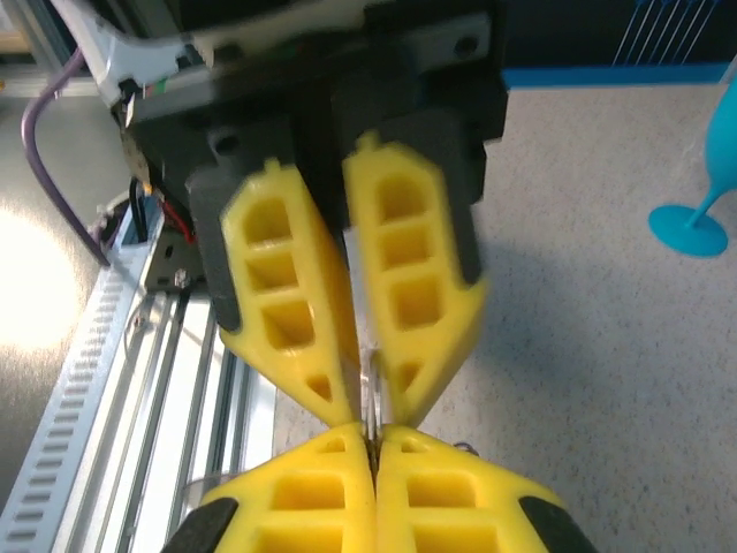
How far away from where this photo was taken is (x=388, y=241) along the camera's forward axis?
0.100 meters

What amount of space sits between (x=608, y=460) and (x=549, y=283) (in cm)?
15.8

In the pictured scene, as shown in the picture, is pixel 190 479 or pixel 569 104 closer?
pixel 190 479

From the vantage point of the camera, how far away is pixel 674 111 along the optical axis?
1.964ft

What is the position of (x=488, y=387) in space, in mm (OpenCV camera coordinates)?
(92, 83, 350)

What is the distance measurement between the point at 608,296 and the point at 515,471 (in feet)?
0.623

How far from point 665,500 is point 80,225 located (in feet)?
1.425

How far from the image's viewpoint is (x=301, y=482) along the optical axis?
2.82 inches

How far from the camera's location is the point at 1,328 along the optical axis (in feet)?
1.255

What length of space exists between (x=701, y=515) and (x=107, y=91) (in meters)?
0.504

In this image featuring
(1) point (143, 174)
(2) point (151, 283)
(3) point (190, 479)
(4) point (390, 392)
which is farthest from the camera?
(2) point (151, 283)

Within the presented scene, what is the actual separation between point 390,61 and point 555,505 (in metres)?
0.100

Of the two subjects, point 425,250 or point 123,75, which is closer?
point 425,250

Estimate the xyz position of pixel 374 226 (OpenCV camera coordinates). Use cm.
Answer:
(0.1, -1.2, 10.0)

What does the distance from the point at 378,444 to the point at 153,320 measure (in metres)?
0.358

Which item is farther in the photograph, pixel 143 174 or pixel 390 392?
pixel 143 174

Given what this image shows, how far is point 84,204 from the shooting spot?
0.482m

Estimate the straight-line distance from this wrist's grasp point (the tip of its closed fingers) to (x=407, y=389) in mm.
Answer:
13

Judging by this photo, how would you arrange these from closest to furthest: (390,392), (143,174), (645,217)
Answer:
(390,392) < (143,174) < (645,217)

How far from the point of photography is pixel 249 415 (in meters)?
0.337

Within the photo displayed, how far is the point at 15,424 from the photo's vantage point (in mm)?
331

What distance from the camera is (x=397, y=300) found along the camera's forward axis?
3.98 inches

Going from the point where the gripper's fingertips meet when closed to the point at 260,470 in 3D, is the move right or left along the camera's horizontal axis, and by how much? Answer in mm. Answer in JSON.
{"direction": "left", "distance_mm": 19}

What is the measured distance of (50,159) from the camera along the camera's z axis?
0.532m

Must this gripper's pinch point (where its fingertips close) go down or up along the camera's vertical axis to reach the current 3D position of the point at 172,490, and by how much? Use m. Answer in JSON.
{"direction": "down", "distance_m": 0.107}

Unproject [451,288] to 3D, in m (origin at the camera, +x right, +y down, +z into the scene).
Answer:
(0.018, 0.002, 0.098)

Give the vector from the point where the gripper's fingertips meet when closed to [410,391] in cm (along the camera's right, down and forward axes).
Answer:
(0.7, -1.1, 0.3)
